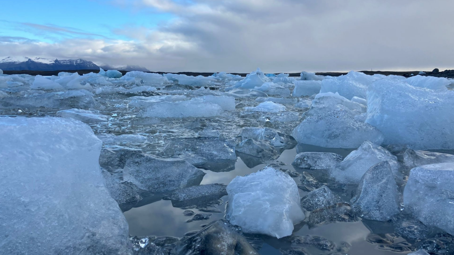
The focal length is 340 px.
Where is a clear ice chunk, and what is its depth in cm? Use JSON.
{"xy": [161, 174], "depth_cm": 181.9}
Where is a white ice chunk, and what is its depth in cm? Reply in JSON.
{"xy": [334, 130], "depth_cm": 264.4}
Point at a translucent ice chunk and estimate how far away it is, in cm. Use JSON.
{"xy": [264, 202], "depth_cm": 138.6}
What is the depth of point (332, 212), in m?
1.457
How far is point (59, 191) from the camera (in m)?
1.191
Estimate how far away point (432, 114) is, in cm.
247.7
